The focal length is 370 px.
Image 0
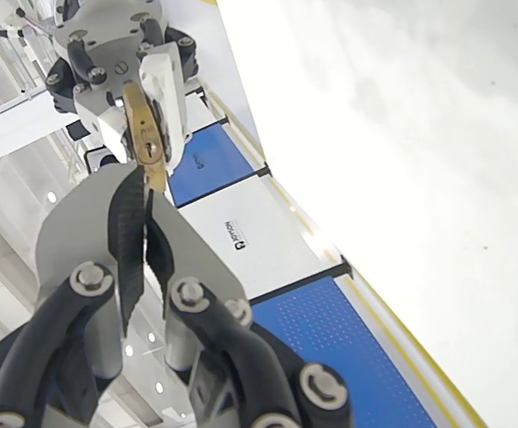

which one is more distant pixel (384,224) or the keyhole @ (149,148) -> That's pixel (384,224).
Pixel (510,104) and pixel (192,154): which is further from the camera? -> Pixel (192,154) is further.
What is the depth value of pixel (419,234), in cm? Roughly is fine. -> 36 cm from the camera.
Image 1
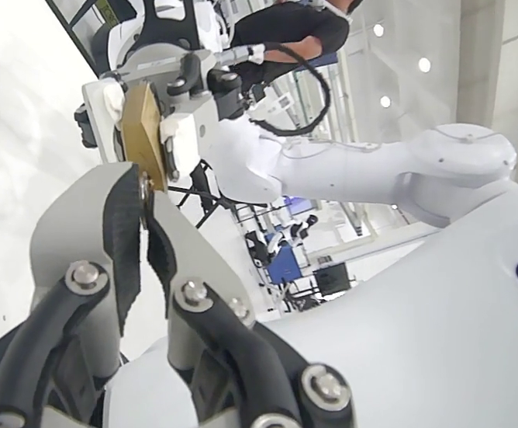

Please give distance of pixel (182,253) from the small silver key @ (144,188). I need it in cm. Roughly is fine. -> Close to 3 cm.
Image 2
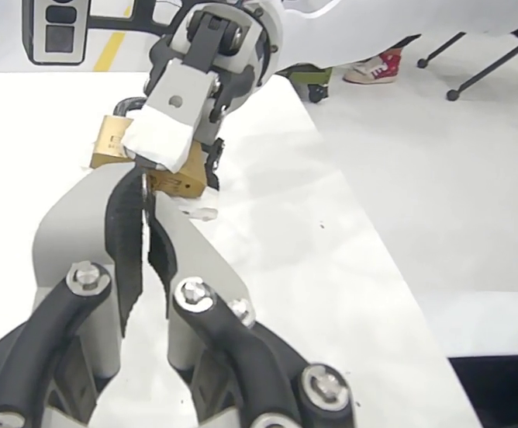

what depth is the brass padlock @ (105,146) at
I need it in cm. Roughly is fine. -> Roughly 13 cm from the viewpoint.
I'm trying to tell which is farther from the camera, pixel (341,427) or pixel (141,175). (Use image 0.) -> The more distant is pixel (141,175).
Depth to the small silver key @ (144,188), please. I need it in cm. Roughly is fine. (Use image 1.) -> The small silver key @ (144,188) sits about 12 cm away.
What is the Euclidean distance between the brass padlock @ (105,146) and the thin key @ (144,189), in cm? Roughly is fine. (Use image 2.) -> Straight line: 3 cm.
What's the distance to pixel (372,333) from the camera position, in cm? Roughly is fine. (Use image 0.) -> About 243 cm from the camera.
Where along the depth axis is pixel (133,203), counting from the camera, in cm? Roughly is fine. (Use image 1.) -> Somewhere near 11 cm.
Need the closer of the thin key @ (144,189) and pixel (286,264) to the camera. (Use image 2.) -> The thin key @ (144,189).
